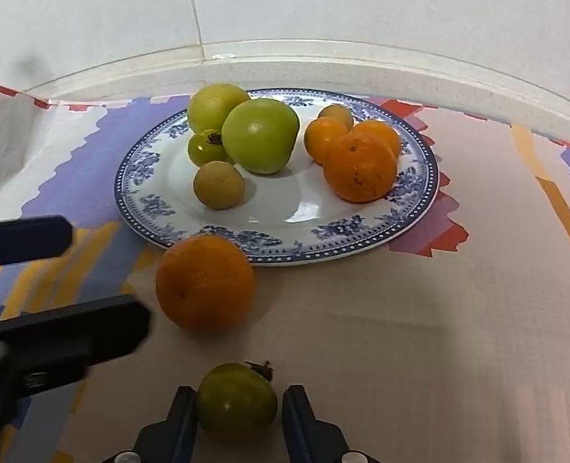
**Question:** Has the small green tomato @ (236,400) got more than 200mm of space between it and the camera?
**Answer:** No

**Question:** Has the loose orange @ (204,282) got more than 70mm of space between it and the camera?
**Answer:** Yes

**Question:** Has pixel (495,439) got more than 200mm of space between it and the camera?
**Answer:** No

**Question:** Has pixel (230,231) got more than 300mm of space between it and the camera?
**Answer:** No

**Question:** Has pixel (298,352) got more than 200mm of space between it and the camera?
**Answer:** No

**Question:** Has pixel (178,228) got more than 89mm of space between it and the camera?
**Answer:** Yes

